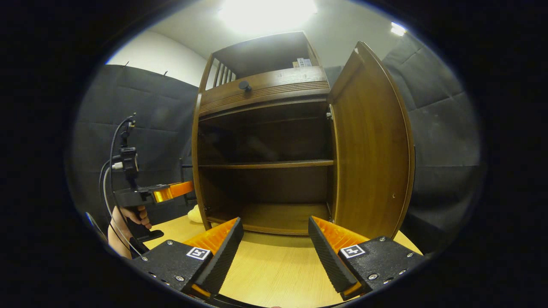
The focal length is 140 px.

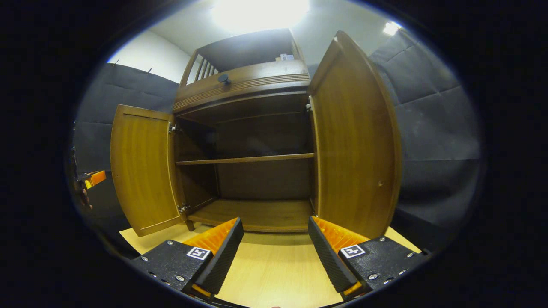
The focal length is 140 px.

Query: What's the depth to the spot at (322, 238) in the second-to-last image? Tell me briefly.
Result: It's 3.8 in away.
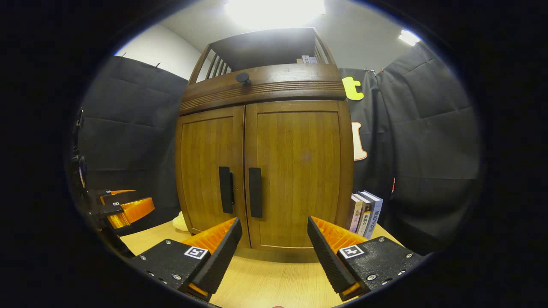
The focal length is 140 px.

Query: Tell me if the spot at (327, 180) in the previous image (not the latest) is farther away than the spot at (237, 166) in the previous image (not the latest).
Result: Nope.
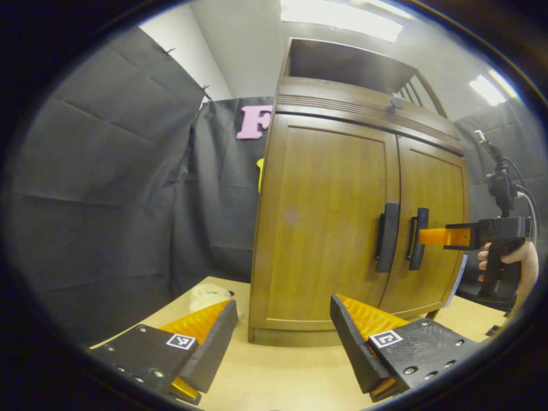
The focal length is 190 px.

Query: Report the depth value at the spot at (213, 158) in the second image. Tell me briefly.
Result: Around 31.0 in.
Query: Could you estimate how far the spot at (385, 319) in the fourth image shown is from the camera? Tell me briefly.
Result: Roughly 3.1 in.
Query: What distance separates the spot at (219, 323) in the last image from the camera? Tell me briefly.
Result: That's 3.6 in.
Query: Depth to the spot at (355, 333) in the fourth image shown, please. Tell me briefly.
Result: 2.8 in from the camera.
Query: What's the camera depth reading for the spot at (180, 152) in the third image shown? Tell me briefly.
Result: Around 14.2 in.
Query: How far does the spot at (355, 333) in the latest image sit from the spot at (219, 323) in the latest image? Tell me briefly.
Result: Looks like 3.4 in.
